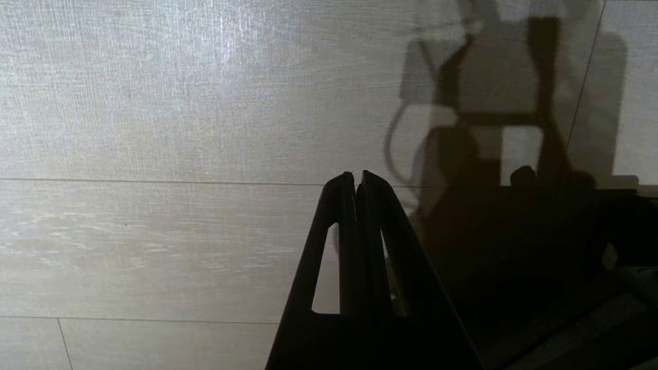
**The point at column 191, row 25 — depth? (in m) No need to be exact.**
0.43

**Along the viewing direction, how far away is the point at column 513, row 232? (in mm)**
509

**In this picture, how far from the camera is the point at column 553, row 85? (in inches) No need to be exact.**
18

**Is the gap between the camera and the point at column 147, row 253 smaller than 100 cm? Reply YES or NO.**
YES

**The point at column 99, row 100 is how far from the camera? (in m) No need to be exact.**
0.45

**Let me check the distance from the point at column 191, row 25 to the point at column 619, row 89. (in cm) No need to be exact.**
43

